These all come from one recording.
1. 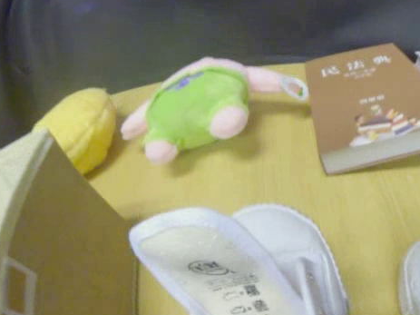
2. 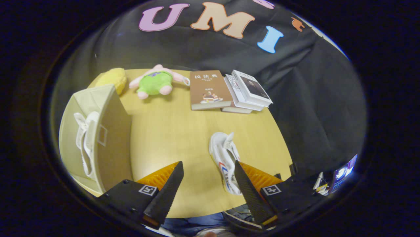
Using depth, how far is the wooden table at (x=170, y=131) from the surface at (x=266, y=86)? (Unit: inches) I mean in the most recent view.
39 in.
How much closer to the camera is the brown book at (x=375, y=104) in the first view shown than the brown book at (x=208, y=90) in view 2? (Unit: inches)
5 in.
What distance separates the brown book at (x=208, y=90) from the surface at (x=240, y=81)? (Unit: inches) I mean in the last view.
8 in.
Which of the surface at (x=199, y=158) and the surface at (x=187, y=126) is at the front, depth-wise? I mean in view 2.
The surface at (x=199, y=158).
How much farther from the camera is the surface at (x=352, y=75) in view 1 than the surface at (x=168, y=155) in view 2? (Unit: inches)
5 in.
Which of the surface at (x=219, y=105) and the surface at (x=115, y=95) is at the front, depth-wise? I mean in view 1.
The surface at (x=219, y=105).
